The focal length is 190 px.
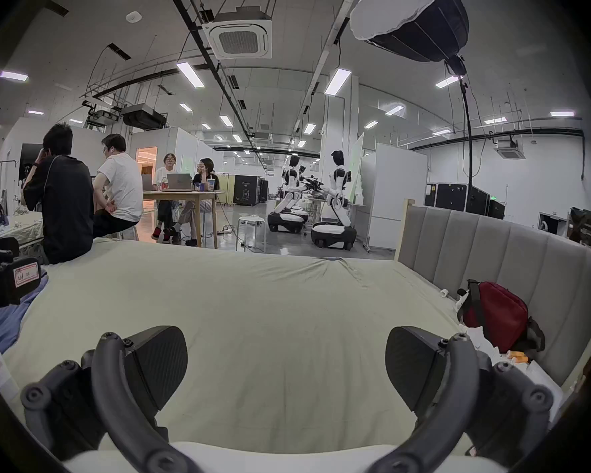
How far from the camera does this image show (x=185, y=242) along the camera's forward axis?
7.372 ft

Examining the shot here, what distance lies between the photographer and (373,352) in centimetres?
35.8

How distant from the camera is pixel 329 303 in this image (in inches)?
22.23

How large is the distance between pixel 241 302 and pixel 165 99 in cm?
815.1

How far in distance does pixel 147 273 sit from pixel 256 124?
8.467 m

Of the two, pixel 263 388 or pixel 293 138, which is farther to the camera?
pixel 293 138

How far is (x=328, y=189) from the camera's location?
265.2cm

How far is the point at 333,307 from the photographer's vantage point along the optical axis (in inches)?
21.41

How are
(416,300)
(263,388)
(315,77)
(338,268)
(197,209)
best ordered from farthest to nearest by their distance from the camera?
(315,77), (197,209), (338,268), (416,300), (263,388)

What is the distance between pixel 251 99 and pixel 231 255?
7.649 metres

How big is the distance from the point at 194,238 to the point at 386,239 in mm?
2901

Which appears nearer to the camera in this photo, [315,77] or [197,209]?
[197,209]

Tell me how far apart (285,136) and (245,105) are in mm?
2211

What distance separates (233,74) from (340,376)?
7544 millimetres

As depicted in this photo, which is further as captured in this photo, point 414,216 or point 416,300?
point 414,216

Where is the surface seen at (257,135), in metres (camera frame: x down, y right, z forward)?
(-4.385, -1.631, 7.394)

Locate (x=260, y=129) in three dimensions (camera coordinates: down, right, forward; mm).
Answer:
(-4718, -1486, 7409)

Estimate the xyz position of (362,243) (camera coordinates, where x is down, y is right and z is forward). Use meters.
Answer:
(0.130, 1.235, 3.384)

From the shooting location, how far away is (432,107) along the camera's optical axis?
4768 mm

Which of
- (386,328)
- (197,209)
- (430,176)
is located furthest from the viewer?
(430,176)

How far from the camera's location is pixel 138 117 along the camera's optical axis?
3843 millimetres

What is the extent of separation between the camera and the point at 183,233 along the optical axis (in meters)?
2.381

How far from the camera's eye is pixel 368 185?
3.047 meters
